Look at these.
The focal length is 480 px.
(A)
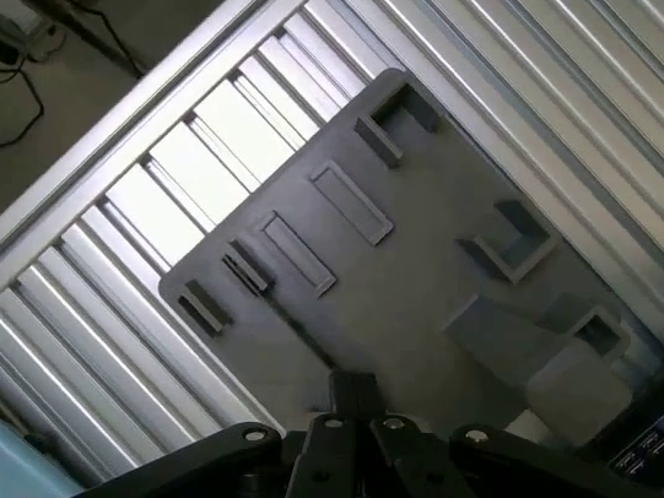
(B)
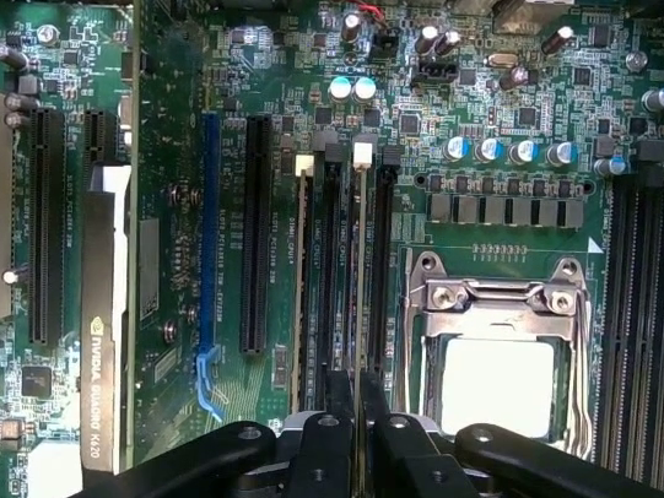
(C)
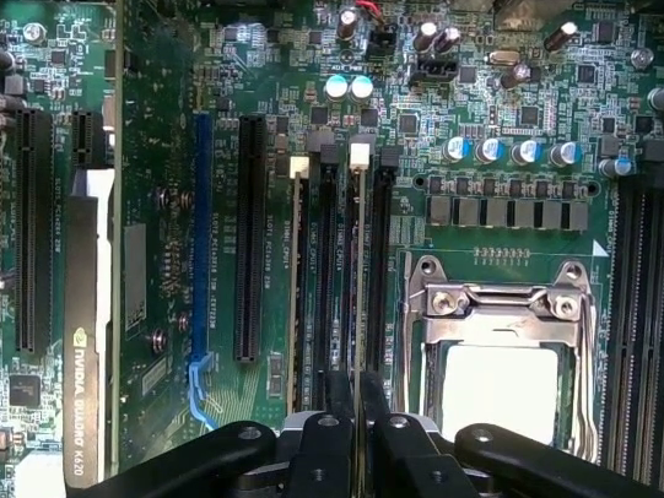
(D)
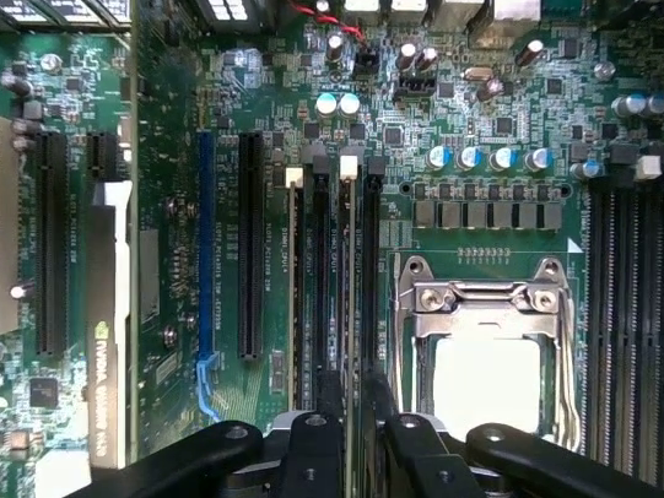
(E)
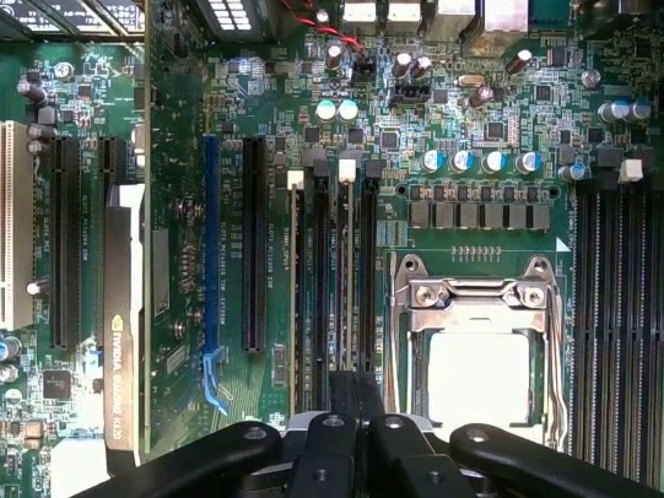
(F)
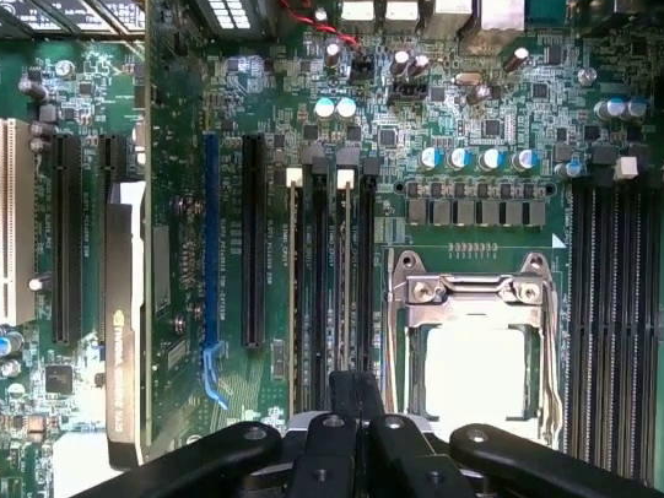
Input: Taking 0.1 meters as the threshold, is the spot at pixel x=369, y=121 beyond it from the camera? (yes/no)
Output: yes
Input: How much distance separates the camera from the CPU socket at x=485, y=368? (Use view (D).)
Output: 0.196 meters
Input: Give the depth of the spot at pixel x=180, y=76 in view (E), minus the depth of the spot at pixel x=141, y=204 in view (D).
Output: 0.029 meters
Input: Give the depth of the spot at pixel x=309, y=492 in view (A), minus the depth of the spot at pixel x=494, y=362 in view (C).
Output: -0.102 meters
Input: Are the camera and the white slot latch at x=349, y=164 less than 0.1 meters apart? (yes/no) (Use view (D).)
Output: no
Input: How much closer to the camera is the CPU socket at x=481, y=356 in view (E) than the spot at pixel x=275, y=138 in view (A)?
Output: 0.101 meters
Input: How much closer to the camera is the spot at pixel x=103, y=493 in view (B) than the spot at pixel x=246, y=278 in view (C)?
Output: 0.103 meters
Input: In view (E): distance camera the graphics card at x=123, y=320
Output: 0.138 meters
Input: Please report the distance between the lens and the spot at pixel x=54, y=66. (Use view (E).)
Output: 0.202 meters
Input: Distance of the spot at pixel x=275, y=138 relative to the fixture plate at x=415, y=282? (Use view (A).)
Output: 0.127 meters
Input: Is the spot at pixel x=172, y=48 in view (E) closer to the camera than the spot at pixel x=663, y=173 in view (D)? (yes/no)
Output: yes
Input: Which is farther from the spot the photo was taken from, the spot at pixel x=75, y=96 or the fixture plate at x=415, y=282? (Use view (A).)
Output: the spot at pixel x=75, y=96
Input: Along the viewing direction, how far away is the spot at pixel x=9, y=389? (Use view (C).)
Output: 0.184 meters
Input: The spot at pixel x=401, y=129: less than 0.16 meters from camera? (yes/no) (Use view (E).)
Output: no
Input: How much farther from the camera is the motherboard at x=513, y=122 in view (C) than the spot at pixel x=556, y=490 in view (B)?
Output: 0.094 meters
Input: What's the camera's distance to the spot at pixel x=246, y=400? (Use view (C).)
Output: 0.187 meters
